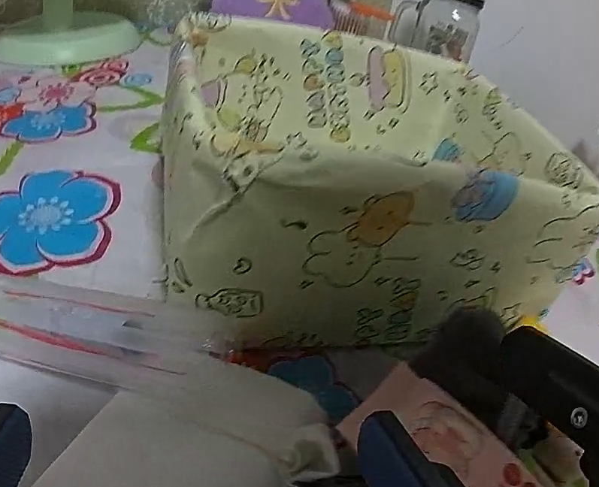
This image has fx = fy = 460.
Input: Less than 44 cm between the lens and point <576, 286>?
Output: yes
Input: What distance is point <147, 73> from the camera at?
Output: about 40.8 cm
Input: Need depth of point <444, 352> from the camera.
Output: about 16.5 cm
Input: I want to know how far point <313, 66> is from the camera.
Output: about 26.2 cm
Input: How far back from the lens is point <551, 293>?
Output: about 21.9 cm
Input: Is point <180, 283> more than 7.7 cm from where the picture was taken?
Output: yes
